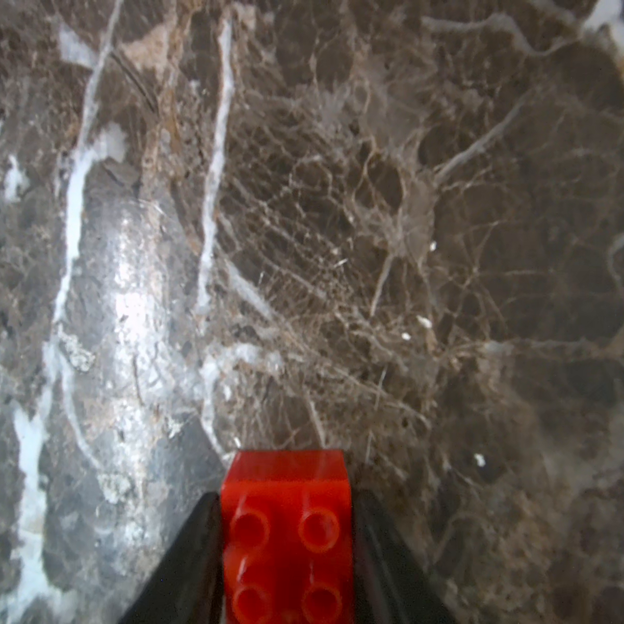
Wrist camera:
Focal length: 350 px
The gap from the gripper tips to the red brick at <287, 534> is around 13 mm.
